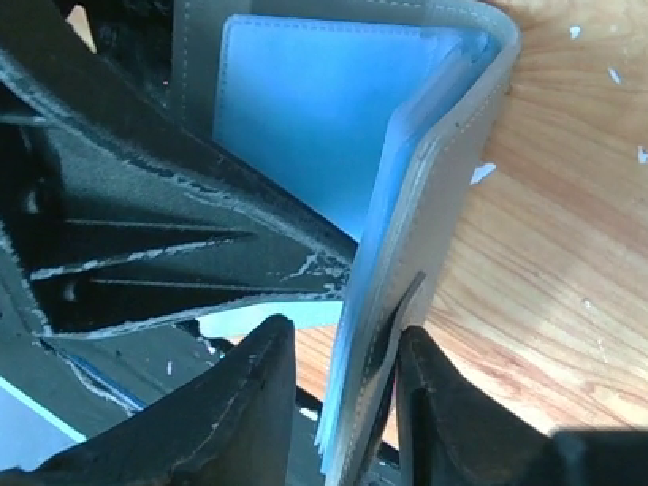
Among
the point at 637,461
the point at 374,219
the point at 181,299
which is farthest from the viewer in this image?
the point at 181,299

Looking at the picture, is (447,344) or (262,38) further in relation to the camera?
(447,344)

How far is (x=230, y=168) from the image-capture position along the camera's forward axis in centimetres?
14.4

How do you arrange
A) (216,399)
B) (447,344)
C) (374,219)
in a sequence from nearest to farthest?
(216,399) → (374,219) → (447,344)

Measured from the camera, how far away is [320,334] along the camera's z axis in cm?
25.0

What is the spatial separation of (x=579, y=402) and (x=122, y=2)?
171 mm

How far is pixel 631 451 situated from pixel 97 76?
118 millimetres

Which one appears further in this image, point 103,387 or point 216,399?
point 103,387

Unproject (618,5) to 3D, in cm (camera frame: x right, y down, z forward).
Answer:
(6.8, -5.5, 15.1)

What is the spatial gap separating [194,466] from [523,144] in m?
0.133

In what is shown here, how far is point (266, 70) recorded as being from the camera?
151mm

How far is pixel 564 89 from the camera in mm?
166

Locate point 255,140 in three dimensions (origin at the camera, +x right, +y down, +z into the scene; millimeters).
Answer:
(-15, -24, 159)

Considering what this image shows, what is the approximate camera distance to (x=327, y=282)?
6.43 inches

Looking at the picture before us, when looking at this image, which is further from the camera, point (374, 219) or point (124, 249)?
point (124, 249)

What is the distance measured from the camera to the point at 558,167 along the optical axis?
0.577ft

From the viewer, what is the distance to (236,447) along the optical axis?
0.314ft

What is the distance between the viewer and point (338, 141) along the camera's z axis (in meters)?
0.155

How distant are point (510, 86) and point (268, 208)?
0.239 ft

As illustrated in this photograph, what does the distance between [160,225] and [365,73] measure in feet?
0.185

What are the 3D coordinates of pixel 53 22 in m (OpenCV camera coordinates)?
(-0.047, -0.038, 0.121)

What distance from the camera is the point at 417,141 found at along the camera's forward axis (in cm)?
12.2

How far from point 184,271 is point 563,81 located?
0.104 m
